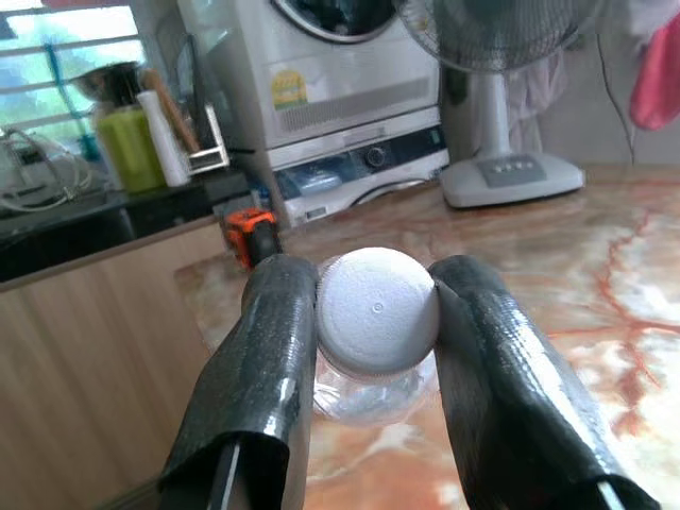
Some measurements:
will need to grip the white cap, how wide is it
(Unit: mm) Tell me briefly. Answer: Roughly 26 mm.
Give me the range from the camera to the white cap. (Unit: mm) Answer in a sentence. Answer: The camera is 91 mm from the white cap.
